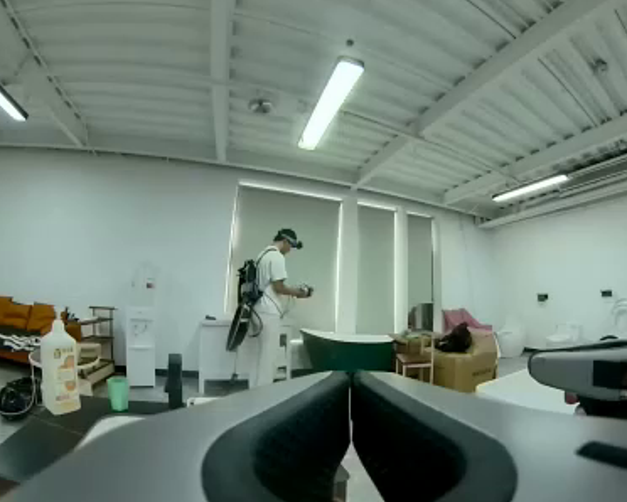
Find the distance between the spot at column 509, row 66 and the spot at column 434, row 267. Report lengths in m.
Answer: 3.7 m
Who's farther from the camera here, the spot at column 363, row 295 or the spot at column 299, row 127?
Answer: the spot at column 363, row 295
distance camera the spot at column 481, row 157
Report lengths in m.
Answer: 3.0 m
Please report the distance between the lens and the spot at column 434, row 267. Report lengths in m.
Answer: 4.5 m
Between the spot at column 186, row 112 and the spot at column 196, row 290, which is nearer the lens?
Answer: the spot at column 186, row 112
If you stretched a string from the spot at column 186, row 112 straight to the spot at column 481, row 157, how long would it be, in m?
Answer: 3.9 m
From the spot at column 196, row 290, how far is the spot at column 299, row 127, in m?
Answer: 2.4 m
